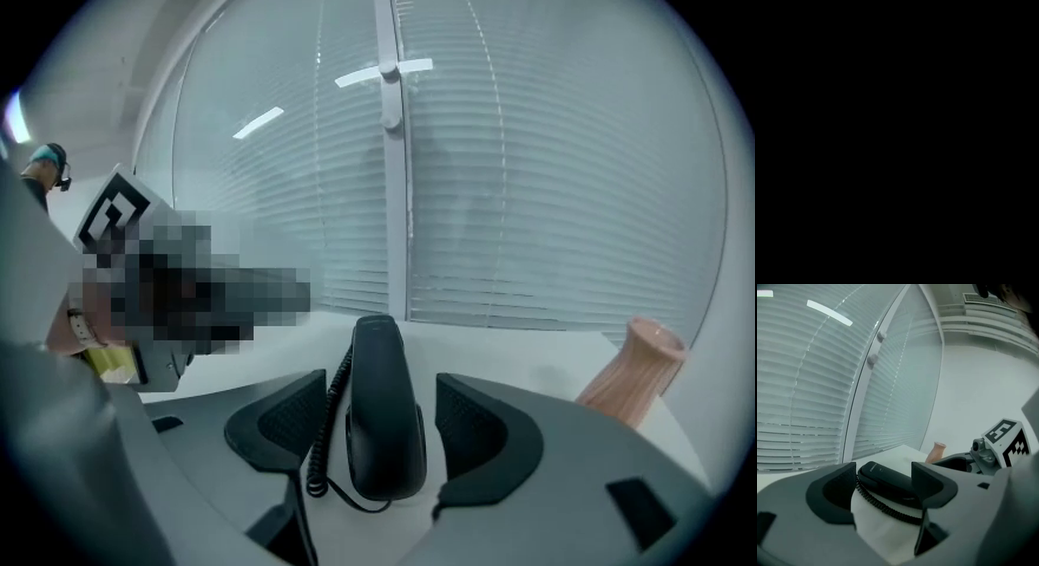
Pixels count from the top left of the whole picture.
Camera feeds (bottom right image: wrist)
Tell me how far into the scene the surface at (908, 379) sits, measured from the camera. 44.8 cm.
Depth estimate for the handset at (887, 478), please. 15.1 cm.
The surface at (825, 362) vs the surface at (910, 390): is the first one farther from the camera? No.
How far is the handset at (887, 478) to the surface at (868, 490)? 5.1 cm.
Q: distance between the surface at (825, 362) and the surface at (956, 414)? 133.2 cm.
